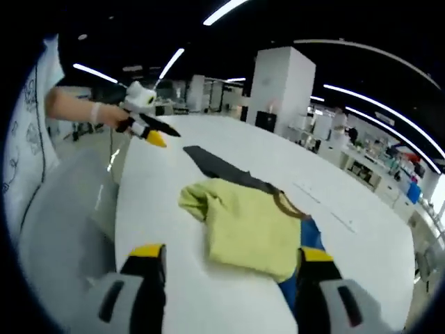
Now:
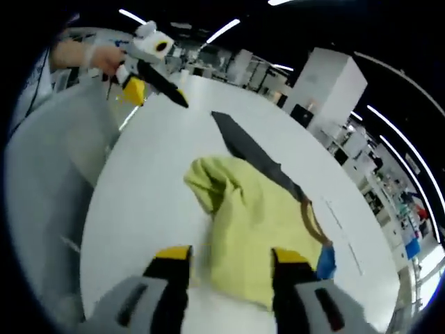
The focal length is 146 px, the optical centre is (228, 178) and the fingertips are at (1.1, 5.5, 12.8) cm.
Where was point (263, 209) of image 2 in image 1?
[241, 208]
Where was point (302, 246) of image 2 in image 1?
[283, 226]
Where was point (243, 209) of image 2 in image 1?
[225, 211]
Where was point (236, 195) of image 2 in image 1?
[216, 203]
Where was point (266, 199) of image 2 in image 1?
[241, 200]
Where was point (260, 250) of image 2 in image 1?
[247, 235]
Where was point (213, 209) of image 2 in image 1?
[204, 218]
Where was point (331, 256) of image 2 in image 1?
[312, 226]
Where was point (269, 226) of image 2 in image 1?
[249, 218]
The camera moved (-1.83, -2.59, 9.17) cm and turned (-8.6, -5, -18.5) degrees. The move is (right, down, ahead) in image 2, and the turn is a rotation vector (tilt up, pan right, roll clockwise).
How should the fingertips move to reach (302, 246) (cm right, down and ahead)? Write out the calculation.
Same point in image 1: (283, 226)
Lens distortion: too large to triangulate
Depth ≈ 21.8 cm
Right of the camera ≈ 13.1 cm
Down from the camera ≈ 12.1 cm
Offset = (right, down, depth) - fingertips = (13.1, 12.1, 21.8) - (1.1, 5.5, 12.8) = (12.0, 6.6, 9.0) cm
Between the fingers? no
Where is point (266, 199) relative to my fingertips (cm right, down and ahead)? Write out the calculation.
Same point in image 1: (241, 200)
Lens distortion: too large to triangulate
Depth ≈ 25.0 cm
Right of the camera ≈ 6.7 cm
Down from the camera ≈ 3.6 cm
Offset = (right, down, depth) - fingertips = (6.7, 3.6, 25.0) - (1.1, 5.5, 12.8) = (5.6, -1.9, 12.2) cm
Between the fingers? no
